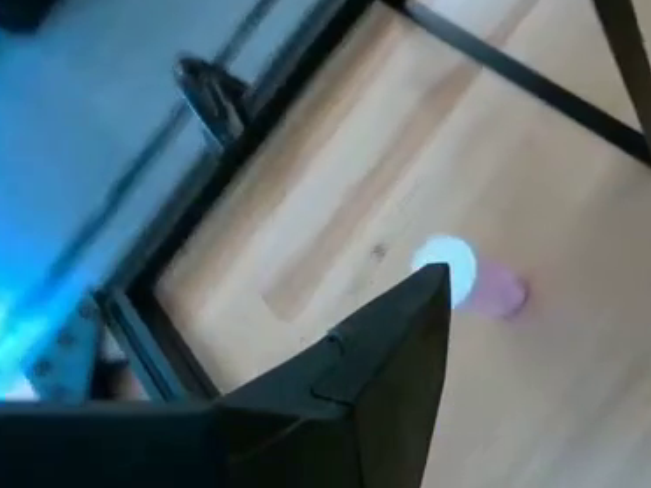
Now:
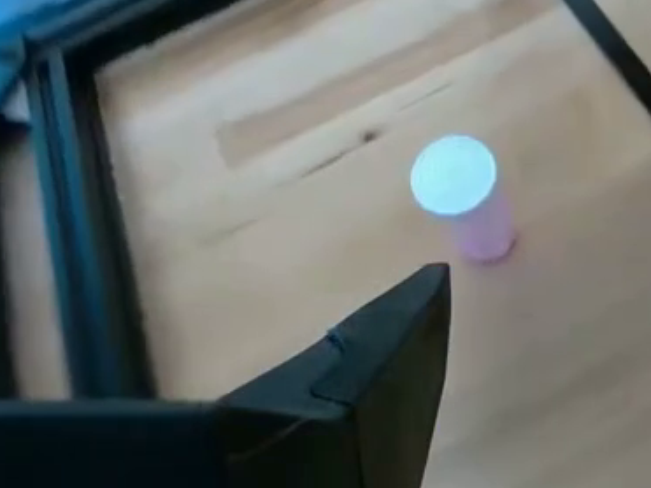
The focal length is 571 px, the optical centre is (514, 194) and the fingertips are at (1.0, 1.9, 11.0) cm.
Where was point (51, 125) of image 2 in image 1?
[139, 349]
